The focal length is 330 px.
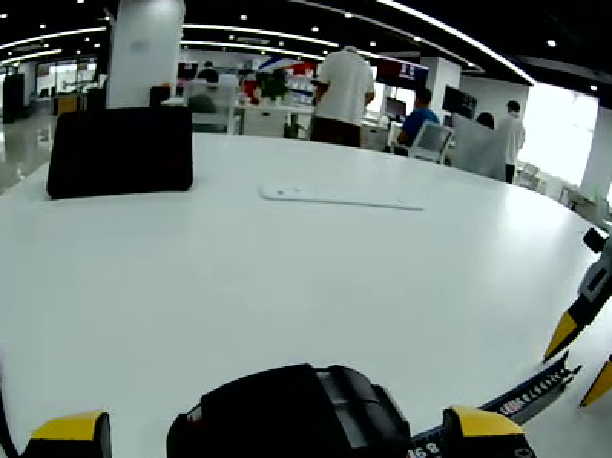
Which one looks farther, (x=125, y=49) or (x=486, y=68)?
(x=486, y=68)

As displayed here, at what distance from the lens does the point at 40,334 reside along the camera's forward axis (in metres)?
0.162

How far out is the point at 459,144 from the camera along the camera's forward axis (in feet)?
5.381

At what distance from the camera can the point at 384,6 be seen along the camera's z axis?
4.250 meters

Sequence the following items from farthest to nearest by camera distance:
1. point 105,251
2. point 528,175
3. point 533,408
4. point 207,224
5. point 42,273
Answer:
1. point 528,175
2. point 207,224
3. point 105,251
4. point 42,273
5. point 533,408

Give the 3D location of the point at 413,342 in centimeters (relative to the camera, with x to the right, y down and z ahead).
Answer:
(8.4, 8.6, 23.1)

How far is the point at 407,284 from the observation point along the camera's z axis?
0.310 metres

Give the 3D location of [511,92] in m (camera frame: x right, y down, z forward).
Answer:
(4.093, -2.793, 5.159)

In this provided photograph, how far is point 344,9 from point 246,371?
5492 mm

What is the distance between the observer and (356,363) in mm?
204

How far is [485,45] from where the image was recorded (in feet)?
13.804

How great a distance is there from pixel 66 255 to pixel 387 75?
4.134 meters

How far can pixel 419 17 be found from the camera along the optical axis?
3.921 metres

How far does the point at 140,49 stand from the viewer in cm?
416.1

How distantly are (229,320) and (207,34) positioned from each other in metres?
6.840

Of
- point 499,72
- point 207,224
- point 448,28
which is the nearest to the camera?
point 207,224

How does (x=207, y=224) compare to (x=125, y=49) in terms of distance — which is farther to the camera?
(x=125, y=49)

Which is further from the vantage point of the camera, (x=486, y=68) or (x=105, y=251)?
(x=486, y=68)

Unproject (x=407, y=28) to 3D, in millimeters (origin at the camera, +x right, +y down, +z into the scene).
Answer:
(1755, -3478, 4657)

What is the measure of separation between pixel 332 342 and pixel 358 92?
9.343 feet

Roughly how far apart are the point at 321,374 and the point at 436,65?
23.329 feet

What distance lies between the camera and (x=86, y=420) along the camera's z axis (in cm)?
7.0

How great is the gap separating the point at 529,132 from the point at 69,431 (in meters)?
6.656
